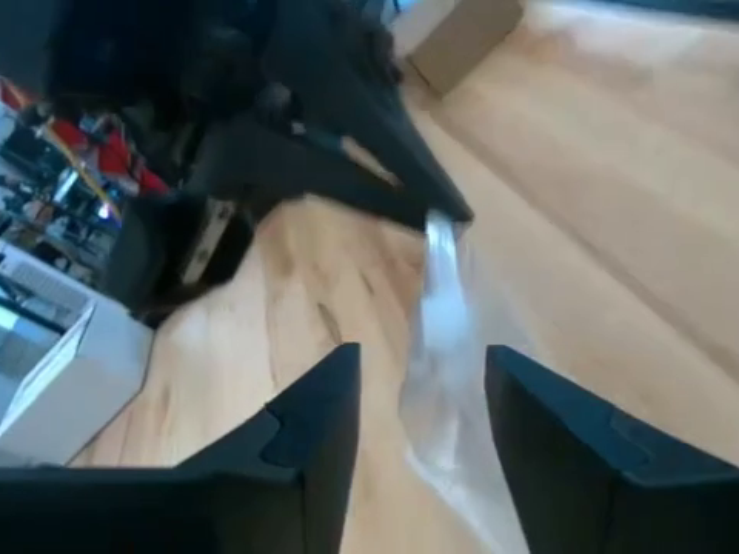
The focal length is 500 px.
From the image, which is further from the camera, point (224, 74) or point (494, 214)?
point (494, 214)

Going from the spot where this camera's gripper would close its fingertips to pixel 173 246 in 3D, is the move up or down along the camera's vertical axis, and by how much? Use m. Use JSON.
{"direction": "up", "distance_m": 0.031}

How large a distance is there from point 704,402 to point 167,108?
8.29 inches

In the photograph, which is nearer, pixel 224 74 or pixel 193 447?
pixel 224 74

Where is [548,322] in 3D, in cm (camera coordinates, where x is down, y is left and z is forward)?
(2.2, -8.6, 23.6)

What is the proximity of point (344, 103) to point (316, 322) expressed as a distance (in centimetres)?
25.2

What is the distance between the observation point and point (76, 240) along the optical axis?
13.162 ft

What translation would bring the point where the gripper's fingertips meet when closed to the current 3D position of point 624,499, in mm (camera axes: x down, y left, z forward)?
(6, -16, -53)

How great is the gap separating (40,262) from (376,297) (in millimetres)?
3266

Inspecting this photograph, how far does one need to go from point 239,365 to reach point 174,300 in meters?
0.24

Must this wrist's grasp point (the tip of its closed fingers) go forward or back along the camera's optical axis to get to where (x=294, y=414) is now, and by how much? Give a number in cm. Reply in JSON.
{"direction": "back", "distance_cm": 3.8}

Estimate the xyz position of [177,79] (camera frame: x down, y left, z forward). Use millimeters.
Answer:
(-63, 61, 161)

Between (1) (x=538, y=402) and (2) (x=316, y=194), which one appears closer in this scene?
(1) (x=538, y=402)

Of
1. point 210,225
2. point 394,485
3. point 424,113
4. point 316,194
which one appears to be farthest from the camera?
point 424,113

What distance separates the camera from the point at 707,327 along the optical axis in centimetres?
18.3

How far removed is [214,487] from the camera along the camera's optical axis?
0.113ft

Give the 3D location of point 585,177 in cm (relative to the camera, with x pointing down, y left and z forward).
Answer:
(-5.5, -12.0, 27.2)

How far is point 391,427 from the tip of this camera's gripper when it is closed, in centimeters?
17.1

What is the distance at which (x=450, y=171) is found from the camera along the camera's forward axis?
37.3cm

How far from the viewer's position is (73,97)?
0.480 ft

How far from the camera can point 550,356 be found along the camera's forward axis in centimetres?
22.5

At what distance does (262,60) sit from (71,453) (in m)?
0.59

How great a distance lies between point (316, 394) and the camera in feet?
0.25

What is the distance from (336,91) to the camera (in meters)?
0.15

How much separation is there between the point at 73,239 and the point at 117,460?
411.1 centimetres

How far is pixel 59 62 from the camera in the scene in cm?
13.3

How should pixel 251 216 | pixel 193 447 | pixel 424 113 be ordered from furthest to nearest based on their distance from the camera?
pixel 424 113
pixel 193 447
pixel 251 216
